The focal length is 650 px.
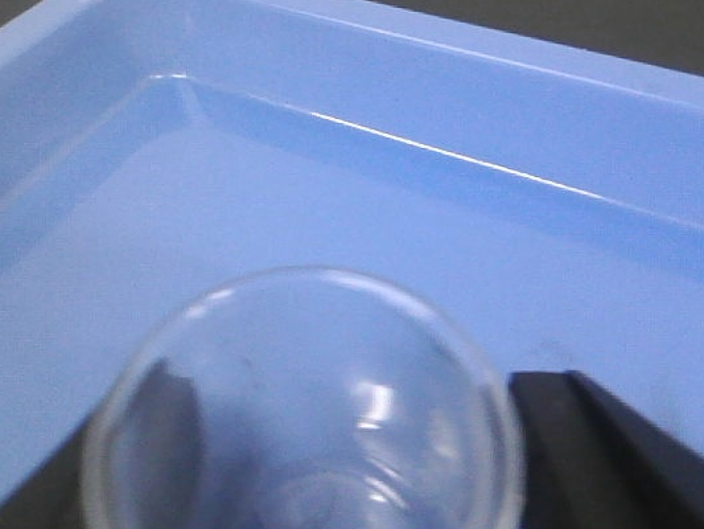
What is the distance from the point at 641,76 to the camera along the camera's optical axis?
0.178 metres

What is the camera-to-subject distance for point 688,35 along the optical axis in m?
0.270

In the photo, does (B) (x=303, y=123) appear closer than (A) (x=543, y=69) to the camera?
No

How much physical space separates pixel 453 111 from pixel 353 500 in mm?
120

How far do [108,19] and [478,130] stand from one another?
0.125 m

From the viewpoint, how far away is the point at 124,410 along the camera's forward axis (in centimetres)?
9.3

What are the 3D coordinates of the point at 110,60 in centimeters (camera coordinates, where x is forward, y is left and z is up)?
(21.6, 8.0, 6.7)

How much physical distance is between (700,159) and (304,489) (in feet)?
0.445

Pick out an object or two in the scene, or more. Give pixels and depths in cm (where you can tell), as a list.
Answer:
- beaker [305, 442]
- bright blue tray [390, 70]: 20.0 cm

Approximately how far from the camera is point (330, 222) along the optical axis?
0.651ft

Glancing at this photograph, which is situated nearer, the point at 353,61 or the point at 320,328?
the point at 320,328

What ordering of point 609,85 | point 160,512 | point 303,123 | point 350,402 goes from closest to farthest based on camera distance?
1. point 160,512
2. point 350,402
3. point 609,85
4. point 303,123

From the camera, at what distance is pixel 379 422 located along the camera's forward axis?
11.9 cm

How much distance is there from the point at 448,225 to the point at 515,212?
0.021 metres

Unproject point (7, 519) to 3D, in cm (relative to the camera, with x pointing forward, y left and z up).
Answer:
(7.5, 3.9, -2.9)

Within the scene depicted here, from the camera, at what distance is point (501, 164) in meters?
0.202

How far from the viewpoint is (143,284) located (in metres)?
0.186

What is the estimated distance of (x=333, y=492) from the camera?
0.420 feet
